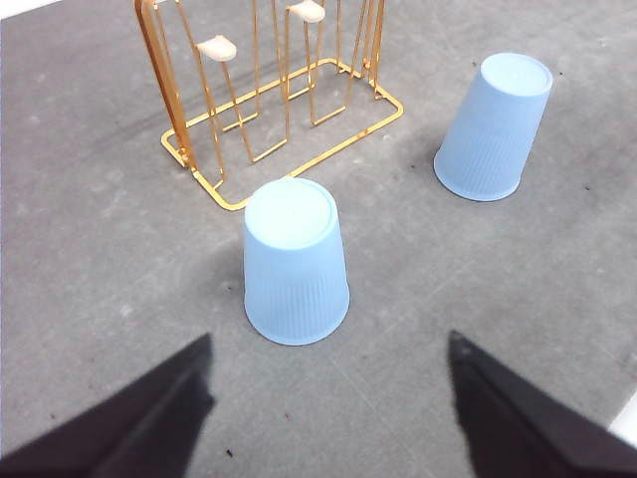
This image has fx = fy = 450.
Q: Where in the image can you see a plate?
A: The camera can't see the plate from here.
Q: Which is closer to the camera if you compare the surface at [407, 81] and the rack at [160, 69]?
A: The rack at [160, 69].
